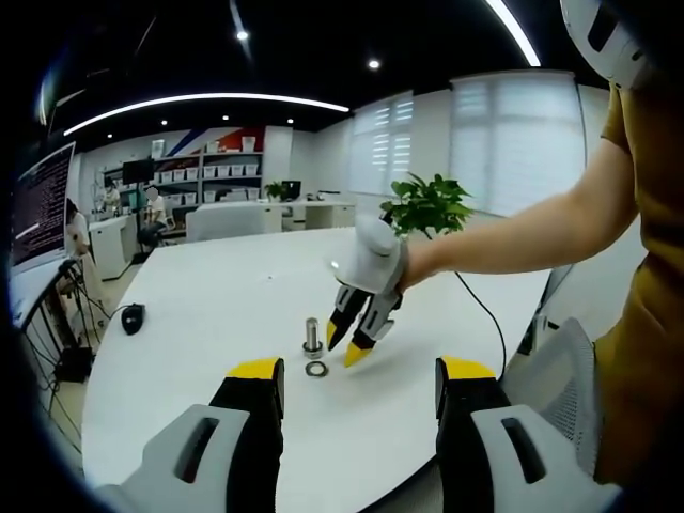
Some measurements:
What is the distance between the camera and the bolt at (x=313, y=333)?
~33 cm.
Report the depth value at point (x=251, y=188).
~392 cm.
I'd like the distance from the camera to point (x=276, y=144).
~407 cm.
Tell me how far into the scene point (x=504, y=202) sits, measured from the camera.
~189 cm.
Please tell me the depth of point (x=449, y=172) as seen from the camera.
~238 cm.
